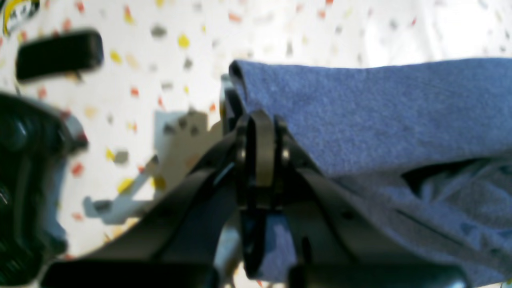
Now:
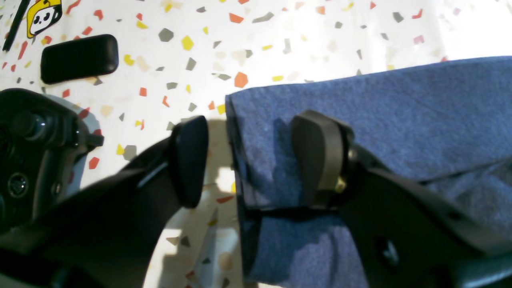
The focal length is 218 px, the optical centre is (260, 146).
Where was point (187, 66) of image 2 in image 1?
[184, 66]
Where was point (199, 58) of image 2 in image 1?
[197, 57]
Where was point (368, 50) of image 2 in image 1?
[367, 54]
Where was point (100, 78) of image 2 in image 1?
[82, 77]
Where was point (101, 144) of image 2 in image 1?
[85, 149]
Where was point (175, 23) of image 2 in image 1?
[168, 18]
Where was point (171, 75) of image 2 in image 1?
[166, 75]
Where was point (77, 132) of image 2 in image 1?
[61, 138]
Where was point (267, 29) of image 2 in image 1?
[268, 30]
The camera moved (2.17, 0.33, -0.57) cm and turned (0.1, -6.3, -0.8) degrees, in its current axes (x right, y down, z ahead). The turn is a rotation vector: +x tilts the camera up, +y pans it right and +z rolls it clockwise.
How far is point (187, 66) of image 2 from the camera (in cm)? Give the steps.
Same point in image 1: (184, 66)
Lens distortion: small
Without the rotation = (184, 66) rotated by (-0.1, 6.3, 0.8) degrees = (211, 68)
Disparity in x = 211 - 187 = 24 px
Pixels from centre = 211 - 260 = -49 px
Depth = (focal length * move right - pixels from centre * move ahead) / disparity = (218 * 2.17 - (-49) * (-0.57)) / 24 = (473.06 - 27.93) / 24 = 445.13 / 24 = 18.5 cm
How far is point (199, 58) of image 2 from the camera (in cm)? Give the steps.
Same point in image 1: (197, 57)
Lens distortion: small
Without the rotation = (197, 57) rotated by (-0.1, 6.3, 0.8) degrees = (224, 59)
Disparity in x = 224 - 199 = 25 px
Pixels from centre = 224 - 260 = -36 px
Depth = (focal length * move right - pixels from centre * move ahead) / disparity = (218 * 2.17 - (-36) * (-0.57)) / 25 = (473.06 - 20.52) / 25 = 452.54 / 25 = 18.1 cm
